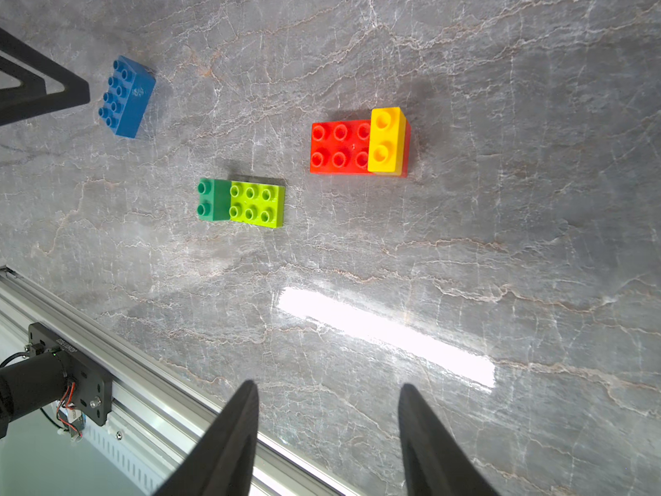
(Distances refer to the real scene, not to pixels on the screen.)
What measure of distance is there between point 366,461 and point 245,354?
12.9cm

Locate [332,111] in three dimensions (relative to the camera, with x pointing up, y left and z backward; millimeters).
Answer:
(93, -2, -201)

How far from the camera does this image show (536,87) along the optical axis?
0.504 feet

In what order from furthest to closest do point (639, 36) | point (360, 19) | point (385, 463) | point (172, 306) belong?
point (172, 306) → point (385, 463) → point (360, 19) → point (639, 36)

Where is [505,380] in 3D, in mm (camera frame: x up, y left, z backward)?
(-76, -108, -176)

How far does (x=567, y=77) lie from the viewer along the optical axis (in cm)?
14.8

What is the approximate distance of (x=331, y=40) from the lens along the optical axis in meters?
0.196

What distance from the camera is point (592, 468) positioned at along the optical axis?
16.4 centimetres

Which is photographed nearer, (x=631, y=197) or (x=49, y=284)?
(x=631, y=197)

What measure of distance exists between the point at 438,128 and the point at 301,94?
0.104 m

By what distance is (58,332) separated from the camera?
0.404 m

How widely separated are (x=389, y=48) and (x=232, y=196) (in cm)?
15.2

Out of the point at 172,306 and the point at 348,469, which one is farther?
the point at 172,306

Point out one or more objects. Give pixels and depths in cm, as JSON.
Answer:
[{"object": "red brick", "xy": [338, 146], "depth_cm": 18.3}, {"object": "dark-green brick", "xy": [213, 200], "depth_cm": 21.9}, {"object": "lime-green brick", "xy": [256, 204], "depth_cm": 22.5}, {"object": "yellow brick", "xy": [384, 139], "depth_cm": 15.2}]

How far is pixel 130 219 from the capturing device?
12.26 inches

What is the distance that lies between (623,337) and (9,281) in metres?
0.769

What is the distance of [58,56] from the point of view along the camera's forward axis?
1.115ft

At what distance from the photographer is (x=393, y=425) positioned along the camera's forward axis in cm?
20.8
